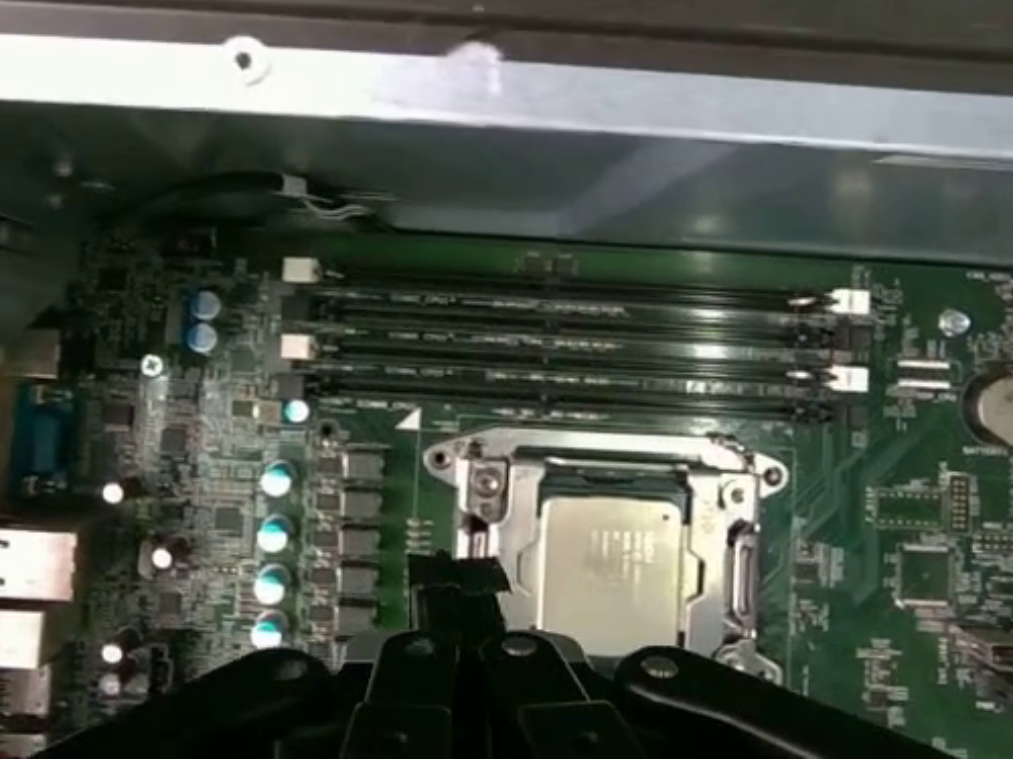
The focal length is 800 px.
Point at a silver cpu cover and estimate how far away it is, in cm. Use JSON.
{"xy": [620, 535], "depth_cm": 21.6}
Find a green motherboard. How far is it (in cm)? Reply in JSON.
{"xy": [284, 393], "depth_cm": 20.6}
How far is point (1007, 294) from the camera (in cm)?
23.0
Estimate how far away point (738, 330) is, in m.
0.225
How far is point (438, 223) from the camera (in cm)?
21.5
